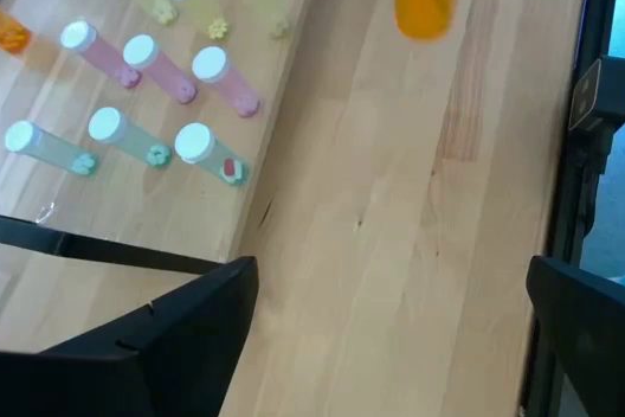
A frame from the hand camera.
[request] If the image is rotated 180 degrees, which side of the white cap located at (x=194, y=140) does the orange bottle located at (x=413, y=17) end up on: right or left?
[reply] left
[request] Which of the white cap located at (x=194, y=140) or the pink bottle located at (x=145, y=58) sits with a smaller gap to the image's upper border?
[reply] the pink bottle
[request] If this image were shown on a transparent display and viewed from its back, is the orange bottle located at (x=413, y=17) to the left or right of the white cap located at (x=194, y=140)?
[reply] left
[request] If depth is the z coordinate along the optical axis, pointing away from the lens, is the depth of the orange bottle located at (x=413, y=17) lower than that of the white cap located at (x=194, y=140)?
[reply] no
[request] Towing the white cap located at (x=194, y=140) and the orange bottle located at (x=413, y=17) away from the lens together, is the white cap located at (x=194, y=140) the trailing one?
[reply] yes
